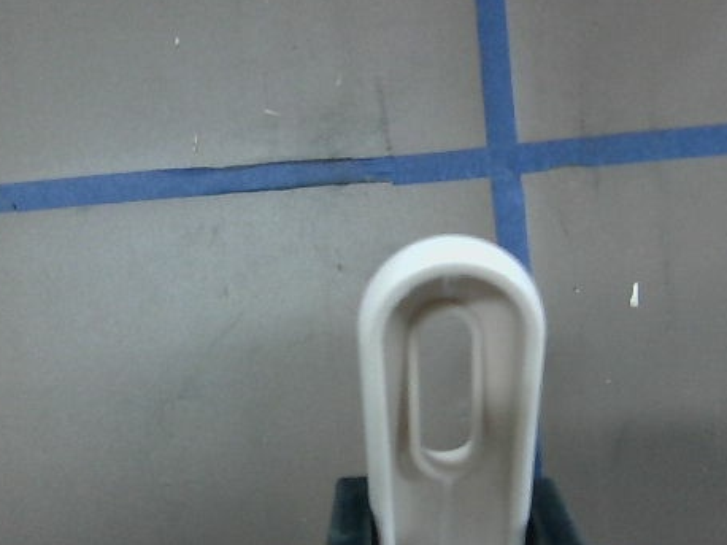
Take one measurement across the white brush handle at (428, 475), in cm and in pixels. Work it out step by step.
Actual span: about 3.0 cm
Edge pixels: (369, 475), (530, 475)
Apparent span = 530 - 369 = 161 px
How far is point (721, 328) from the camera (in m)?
0.24
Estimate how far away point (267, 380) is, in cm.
25.4
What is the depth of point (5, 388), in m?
0.26
